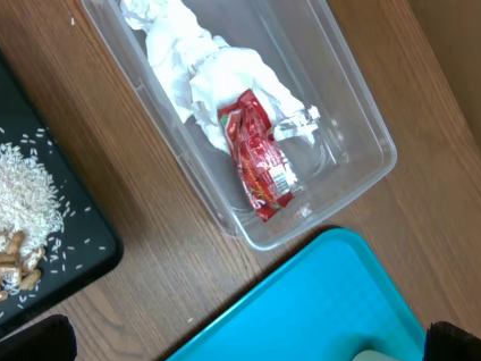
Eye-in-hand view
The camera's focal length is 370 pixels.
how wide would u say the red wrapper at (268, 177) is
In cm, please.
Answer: 5.0
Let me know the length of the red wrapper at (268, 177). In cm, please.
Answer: 12.3
